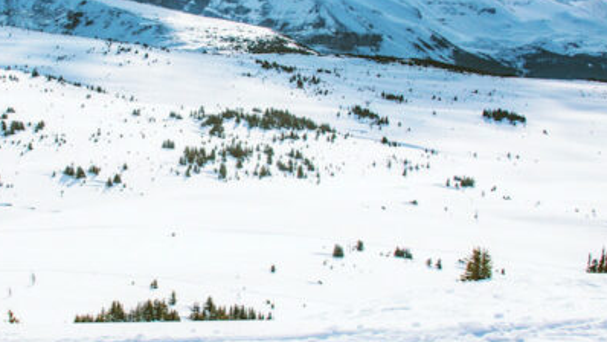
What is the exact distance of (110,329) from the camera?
5799 millimetres

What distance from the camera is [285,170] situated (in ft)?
55.2

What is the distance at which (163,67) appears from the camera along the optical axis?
32.5m

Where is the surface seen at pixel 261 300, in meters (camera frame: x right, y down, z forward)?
(-0.53, 1.48, 8.02)

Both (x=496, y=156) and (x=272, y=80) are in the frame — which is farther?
(x=272, y=80)

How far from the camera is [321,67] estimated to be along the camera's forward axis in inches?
1540

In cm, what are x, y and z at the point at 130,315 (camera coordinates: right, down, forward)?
(-184, 152, 703)

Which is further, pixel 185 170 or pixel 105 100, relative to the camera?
pixel 105 100

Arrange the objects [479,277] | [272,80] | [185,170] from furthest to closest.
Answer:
1. [272,80]
2. [185,170]
3. [479,277]

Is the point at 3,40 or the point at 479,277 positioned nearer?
the point at 479,277

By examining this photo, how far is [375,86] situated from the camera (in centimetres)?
3429

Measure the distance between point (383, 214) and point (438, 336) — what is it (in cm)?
742

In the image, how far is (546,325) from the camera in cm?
653

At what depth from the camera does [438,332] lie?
6.23m

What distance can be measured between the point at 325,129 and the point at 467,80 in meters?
16.6

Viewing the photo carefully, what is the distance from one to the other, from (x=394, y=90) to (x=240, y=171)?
61.7 feet

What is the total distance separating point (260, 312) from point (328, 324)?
1357 mm

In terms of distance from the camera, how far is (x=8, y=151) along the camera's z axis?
15.2 m

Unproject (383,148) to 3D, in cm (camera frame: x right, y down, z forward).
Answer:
(230, -72, 2142)

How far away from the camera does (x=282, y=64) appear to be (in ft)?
126

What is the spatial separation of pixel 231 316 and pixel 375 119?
779 inches

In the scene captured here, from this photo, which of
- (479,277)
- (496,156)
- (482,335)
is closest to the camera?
(482,335)

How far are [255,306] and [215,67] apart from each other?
91.3ft
